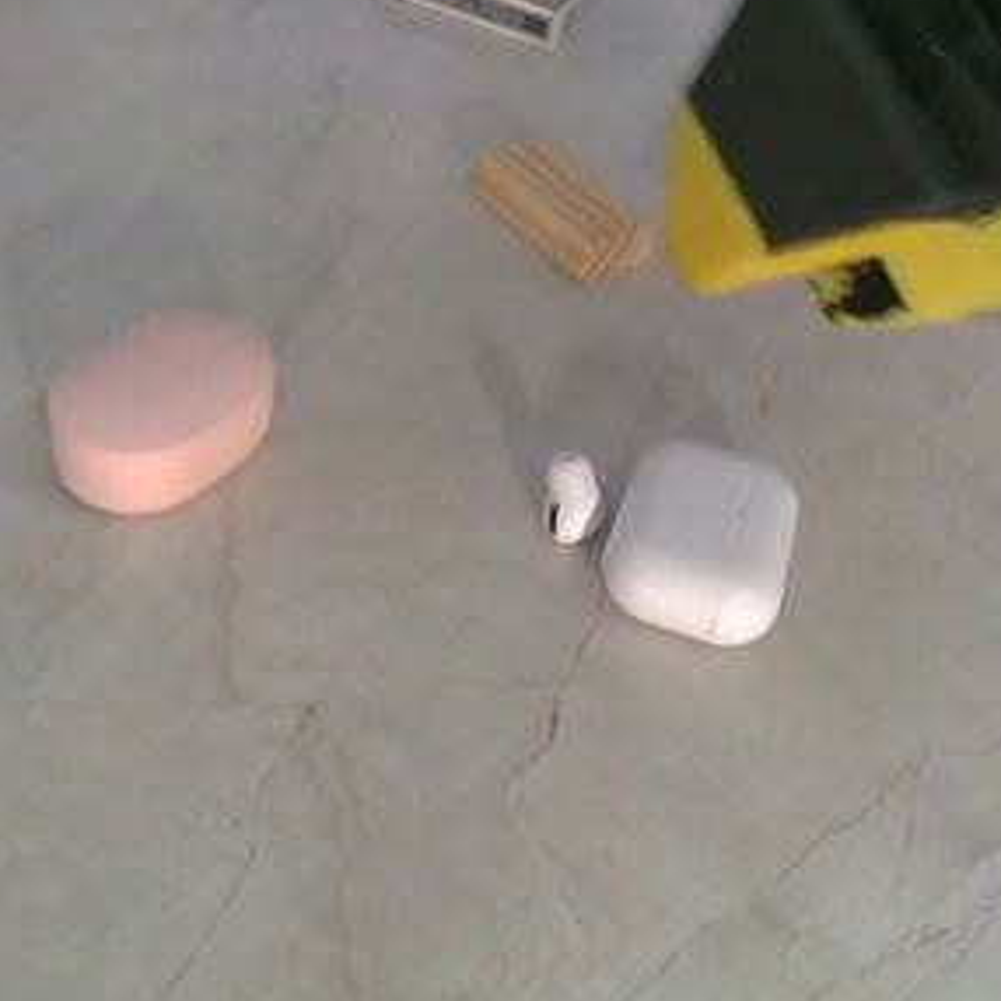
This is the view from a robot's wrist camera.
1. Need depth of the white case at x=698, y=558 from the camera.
It's about 33 cm away.
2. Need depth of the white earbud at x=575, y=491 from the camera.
It's about 35 cm away.
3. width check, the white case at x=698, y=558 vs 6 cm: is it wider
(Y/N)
N
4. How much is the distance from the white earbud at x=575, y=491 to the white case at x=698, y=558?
Around 4 cm, point to point.
